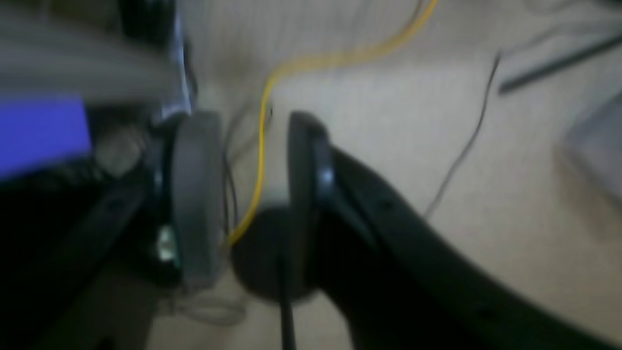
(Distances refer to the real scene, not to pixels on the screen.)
**Measure the straight-line distance from point column 415, row 41 to point column 565, row 33. No need to be exact.**
approximately 25 centimeters

**What is the depth value of point column 415, row 41? No need to be exact.**
approximately 75 centimeters

**Tell me which of point column 585, row 236 and point column 345, row 49 is more distant from the lens.**
point column 585, row 236

**the depth at point column 353, row 33? No need to be exact.**
approximately 73 centimeters

**What's the depth to point column 476, row 19? No need to be exact.**
approximately 75 centimeters

**Say the depth of point column 565, row 33. No need to be exact.**
approximately 77 centimeters

